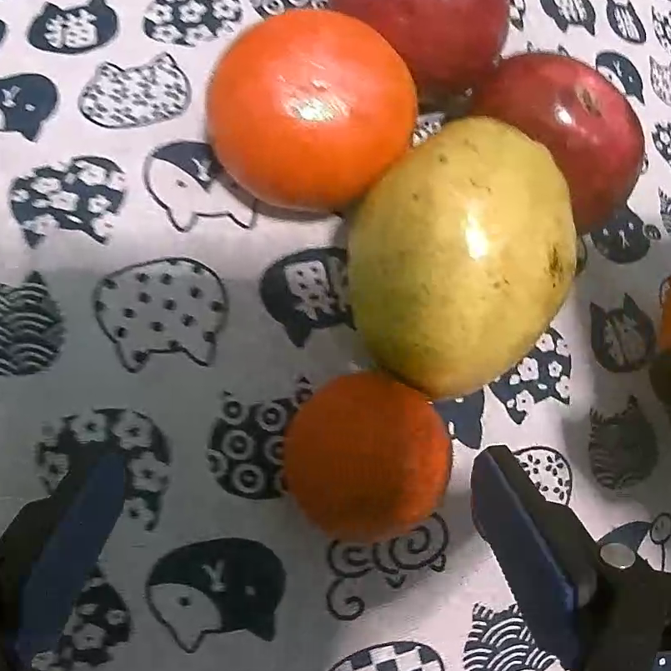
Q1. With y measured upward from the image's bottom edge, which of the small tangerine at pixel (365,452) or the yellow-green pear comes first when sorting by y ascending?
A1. the small tangerine

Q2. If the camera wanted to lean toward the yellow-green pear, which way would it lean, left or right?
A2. right

